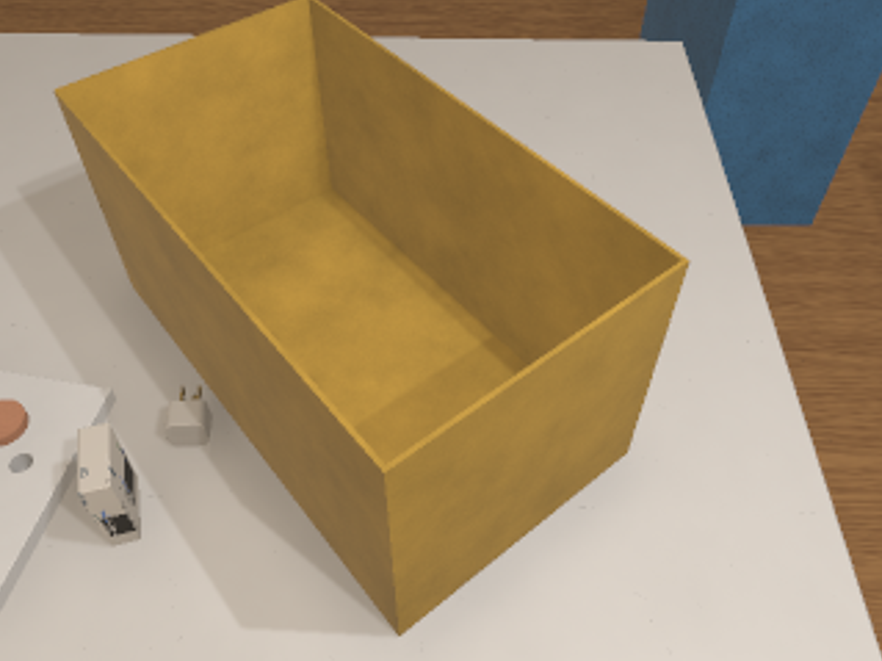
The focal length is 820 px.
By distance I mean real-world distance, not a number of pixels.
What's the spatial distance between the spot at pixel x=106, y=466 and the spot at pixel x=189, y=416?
0.085 metres
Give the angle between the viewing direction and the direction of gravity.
40°
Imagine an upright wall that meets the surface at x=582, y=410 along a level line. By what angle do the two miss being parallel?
0°
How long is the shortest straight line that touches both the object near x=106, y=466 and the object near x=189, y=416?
0.031 metres
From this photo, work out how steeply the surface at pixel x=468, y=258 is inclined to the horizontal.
90°
